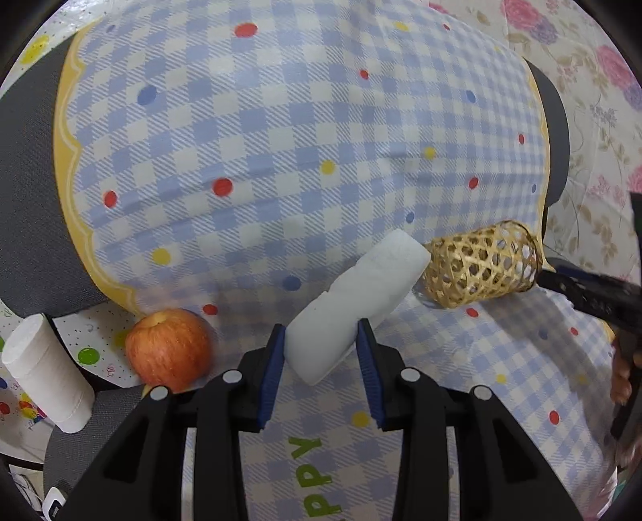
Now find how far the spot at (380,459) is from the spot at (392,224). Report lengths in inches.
roughly 7.6in
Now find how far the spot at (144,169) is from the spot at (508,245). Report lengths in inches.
roughly 12.1in
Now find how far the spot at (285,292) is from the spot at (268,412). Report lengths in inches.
roughly 5.6in
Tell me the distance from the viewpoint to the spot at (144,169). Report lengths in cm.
The spot at (144,169) sits about 11.8cm away.
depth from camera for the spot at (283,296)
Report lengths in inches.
It's about 8.4in away.
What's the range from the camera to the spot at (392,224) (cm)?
Maybe 21.9cm.
